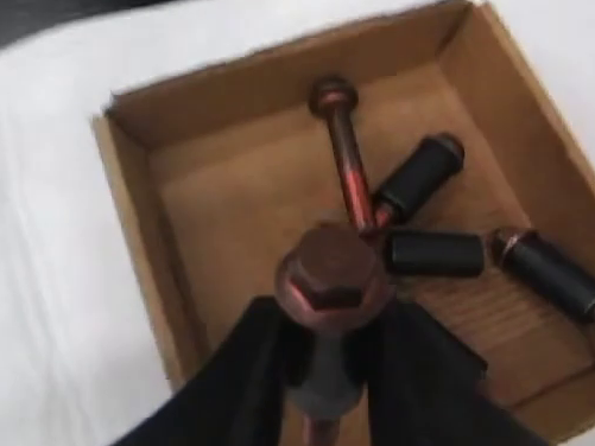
What's the straight distance from the dark sleeve near column 318, row 380 over to the cardboard box near column 137, row 197 (cm)? Round it. Don't use digits. twelve centimetres
Give me the depth of the dark sleeve near column 318, row 380. Give it in cm. Round it. Don't use digits. eleven centimetres
The point at column 44, row 401: more than 11 centimetres from the lens or not? Write 1 for yes and 0 for no. 1
How far would I have to move to get from the short loose sleeve near column 434, row 253 to the sleeved bolt near column 552, row 278 in a straight line (cm)? Round it. Don't use digits. four centimetres
Where along the depth axis is the bare bolt near column 345, row 161, counting from the camera (cm)? Round it. Don't use digits. twenty-three centimetres
